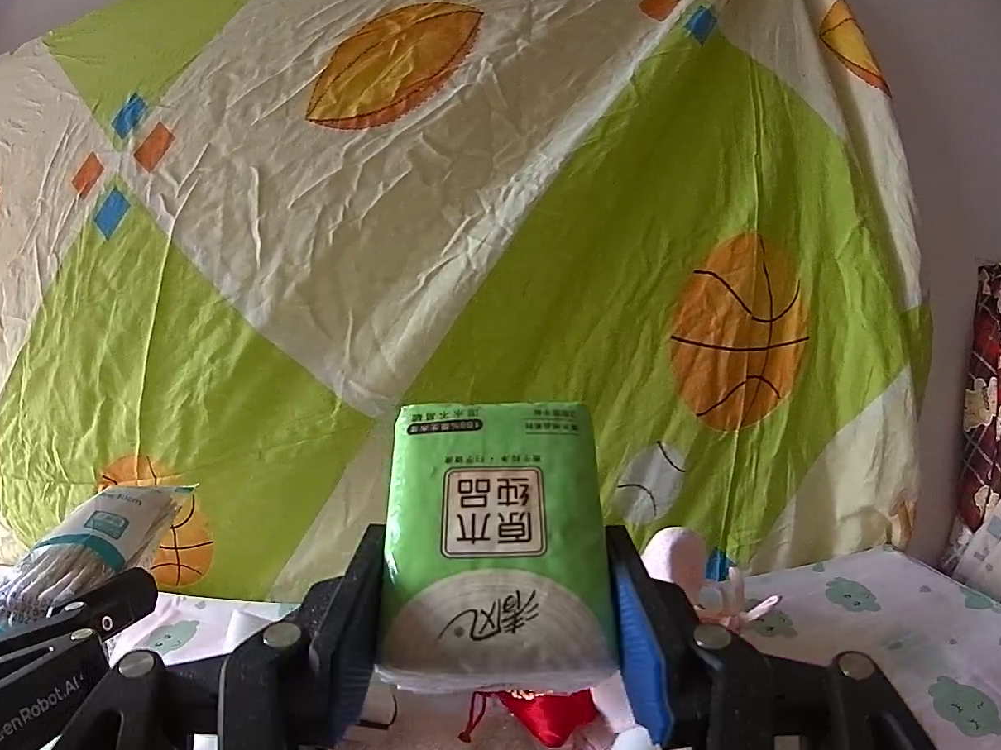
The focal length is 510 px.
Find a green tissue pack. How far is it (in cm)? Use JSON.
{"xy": [498, 585], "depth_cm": 9.7}
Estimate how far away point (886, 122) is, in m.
0.33
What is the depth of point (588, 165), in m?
0.36
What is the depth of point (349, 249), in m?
0.36
